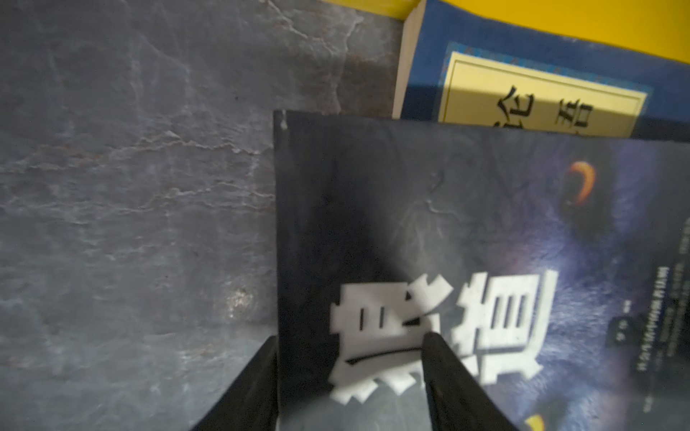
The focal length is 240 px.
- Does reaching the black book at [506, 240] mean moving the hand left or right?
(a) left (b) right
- b
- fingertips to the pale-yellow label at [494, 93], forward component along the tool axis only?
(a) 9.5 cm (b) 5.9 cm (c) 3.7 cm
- c
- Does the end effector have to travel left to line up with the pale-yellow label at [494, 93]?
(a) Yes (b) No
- b
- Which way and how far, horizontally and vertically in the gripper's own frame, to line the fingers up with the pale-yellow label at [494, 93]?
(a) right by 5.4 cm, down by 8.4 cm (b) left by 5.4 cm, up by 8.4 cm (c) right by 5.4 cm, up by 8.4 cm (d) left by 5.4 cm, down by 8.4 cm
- c
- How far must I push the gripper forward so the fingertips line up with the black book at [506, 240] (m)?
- 0.012 m
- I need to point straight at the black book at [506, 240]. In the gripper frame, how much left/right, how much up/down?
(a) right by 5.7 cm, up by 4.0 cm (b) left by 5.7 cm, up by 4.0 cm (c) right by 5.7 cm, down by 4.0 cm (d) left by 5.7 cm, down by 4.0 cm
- a
